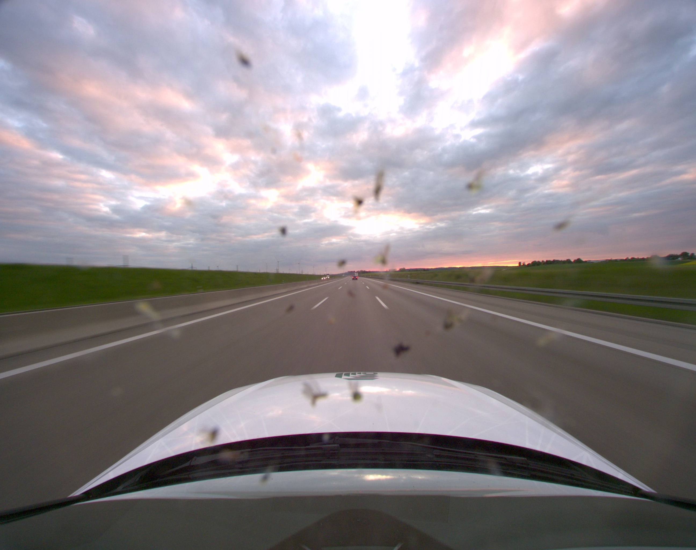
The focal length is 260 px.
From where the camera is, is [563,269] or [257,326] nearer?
[257,326]

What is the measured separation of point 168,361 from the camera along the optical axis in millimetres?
4736

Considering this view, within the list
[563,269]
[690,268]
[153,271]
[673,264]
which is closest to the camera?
[690,268]

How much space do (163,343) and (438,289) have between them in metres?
21.5

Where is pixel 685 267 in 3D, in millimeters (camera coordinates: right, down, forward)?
(12829, -209, 10031)

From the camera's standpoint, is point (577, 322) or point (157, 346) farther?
point (577, 322)

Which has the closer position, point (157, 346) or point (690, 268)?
point (157, 346)

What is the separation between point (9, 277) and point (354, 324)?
34934 millimetres

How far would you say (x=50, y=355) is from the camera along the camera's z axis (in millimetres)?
5240

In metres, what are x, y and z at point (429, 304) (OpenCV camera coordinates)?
(3.78, 1.53, 12.92)

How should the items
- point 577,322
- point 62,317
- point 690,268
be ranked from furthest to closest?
1. point 690,268
2. point 577,322
3. point 62,317

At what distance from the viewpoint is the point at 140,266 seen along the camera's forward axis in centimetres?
4242

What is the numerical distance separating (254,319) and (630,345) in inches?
394

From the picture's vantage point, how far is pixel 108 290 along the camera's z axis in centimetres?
3047

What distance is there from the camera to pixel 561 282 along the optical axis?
1490cm

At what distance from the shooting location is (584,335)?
616 cm

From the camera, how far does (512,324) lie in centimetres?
759

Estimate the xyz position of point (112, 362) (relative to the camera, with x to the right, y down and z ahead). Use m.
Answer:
(-4.34, 1.59, 4.69)

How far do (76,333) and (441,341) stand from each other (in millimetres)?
8813

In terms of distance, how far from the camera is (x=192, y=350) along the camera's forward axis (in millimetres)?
5403

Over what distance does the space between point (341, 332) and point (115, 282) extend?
129 ft

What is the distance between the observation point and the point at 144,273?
3975 centimetres

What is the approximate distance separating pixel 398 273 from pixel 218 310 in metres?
69.3
